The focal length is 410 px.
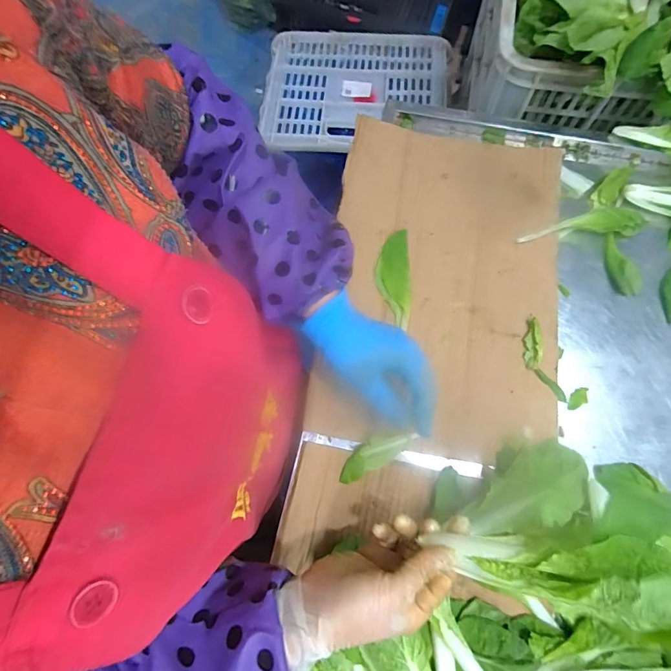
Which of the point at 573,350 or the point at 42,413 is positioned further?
the point at 573,350

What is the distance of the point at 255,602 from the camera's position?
0.953 feet

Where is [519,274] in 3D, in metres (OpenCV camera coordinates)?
(0.229, -0.076, 0.512)

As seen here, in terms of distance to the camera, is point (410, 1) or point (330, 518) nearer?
point (330, 518)

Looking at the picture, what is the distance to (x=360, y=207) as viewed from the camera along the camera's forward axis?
508mm

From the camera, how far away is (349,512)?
43.1cm

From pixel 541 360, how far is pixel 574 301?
0.315 feet

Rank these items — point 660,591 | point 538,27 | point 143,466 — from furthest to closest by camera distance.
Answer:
point 538,27
point 660,591
point 143,466

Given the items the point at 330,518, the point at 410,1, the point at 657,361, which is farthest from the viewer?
the point at 410,1

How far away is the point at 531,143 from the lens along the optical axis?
56.5 cm

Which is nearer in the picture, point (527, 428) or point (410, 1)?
point (527, 428)

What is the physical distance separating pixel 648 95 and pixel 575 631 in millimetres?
633

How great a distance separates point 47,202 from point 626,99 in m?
0.701

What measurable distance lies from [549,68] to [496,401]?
437 mm

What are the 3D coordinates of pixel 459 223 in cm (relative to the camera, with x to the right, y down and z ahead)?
(16.1, -14.4, 53.2)

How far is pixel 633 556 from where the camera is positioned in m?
0.260

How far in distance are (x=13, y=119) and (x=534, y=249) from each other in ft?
1.708

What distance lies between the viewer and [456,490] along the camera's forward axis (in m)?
0.436

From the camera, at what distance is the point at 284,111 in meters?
0.844

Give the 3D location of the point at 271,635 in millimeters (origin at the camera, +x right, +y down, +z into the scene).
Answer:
(-41, 194, 266)

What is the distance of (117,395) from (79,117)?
0.121m

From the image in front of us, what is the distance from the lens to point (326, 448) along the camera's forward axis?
43.9cm

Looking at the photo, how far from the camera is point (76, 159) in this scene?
7.04 inches
